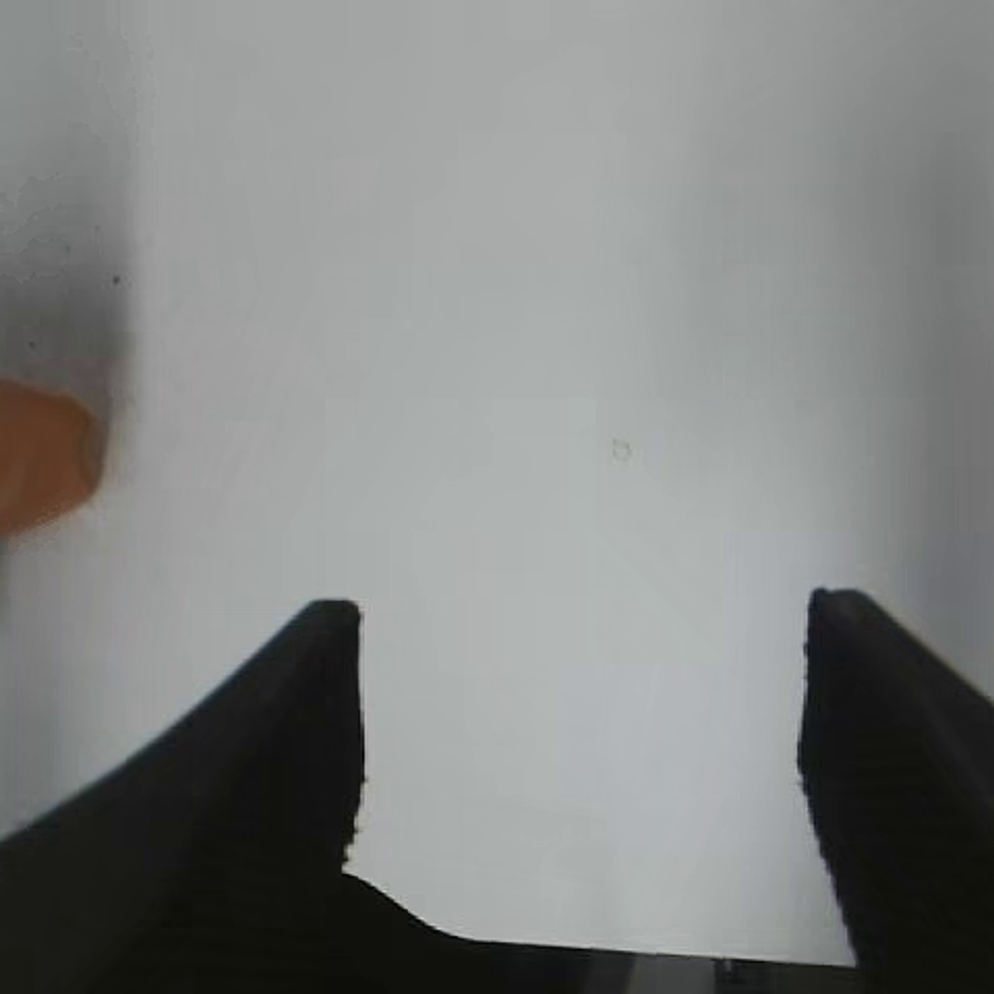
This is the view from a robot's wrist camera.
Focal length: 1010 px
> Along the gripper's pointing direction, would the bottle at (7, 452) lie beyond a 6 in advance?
yes
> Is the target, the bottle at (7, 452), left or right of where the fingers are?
left
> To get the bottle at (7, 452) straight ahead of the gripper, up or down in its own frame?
down
